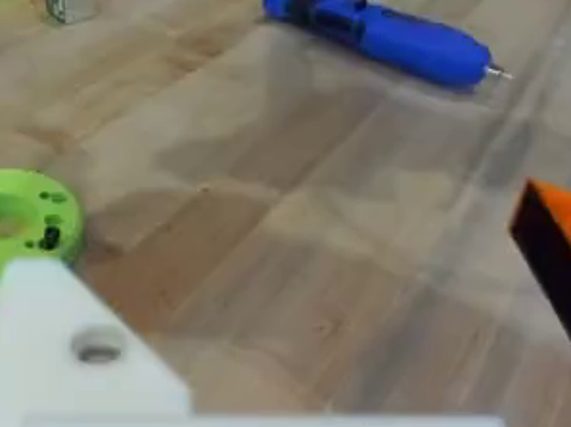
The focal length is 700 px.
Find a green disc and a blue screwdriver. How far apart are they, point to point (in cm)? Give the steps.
Green disc: pixel (2, 215), depth: about 40.6 cm
Blue screwdriver: pixel (424, 46), depth: about 56.8 cm
Difference across the image: about 32.5 cm
Depth difference = 56.8 - 40.6 = 16.2 cm
Straight-line distance = sqrt(difference across the image^2 + depth difference^2) = sqrt(32.5^2 + 16.2^2) = 36.3 cm
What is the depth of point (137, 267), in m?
0.391
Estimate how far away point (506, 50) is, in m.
0.652
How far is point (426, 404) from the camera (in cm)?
33.7
